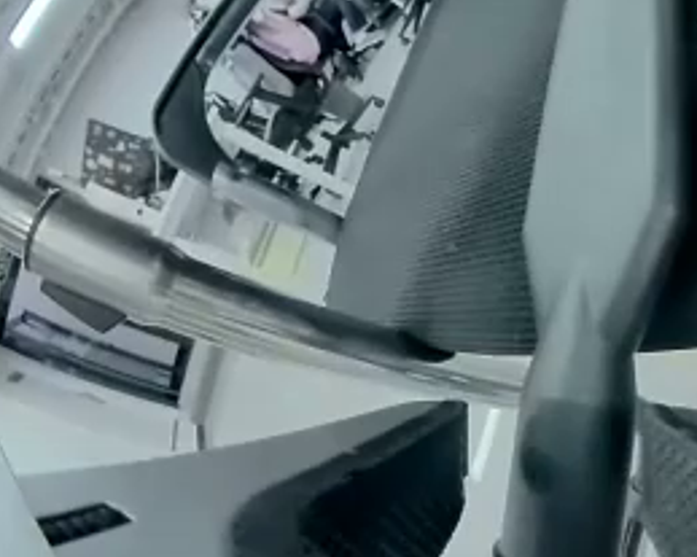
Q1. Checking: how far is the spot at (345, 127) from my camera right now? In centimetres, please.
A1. 254.1

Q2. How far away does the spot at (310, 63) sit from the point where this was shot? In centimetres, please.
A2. 226.8

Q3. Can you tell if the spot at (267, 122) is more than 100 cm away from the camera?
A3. Yes

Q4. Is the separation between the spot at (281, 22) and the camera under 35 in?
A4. No

